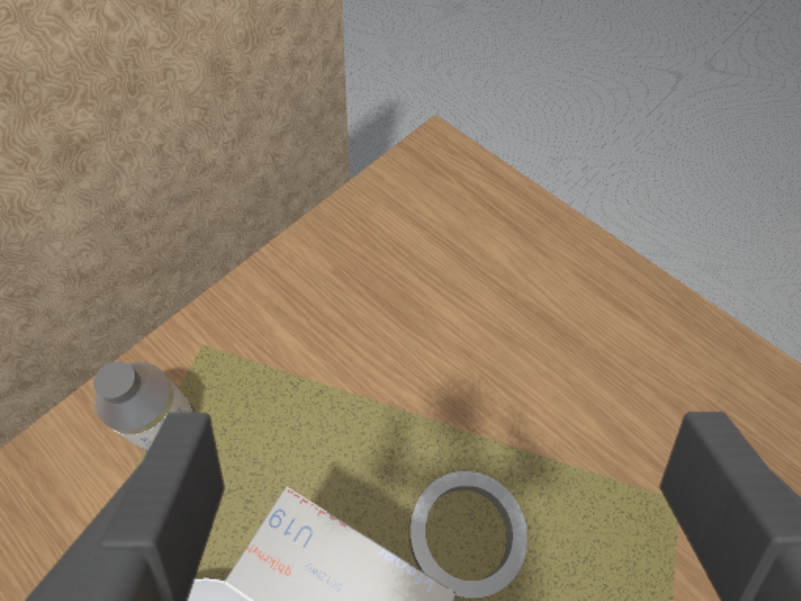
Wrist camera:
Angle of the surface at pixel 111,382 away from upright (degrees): 90 degrees
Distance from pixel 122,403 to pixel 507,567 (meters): 0.339 m
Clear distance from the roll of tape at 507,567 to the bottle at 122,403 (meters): 0.220 m
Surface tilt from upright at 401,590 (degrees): 90 degrees
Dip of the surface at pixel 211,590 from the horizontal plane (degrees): 52 degrees
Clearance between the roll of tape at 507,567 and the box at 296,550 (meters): 0.009 m
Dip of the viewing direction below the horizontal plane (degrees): 61 degrees
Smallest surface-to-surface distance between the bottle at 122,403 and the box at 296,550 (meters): 0.140 m
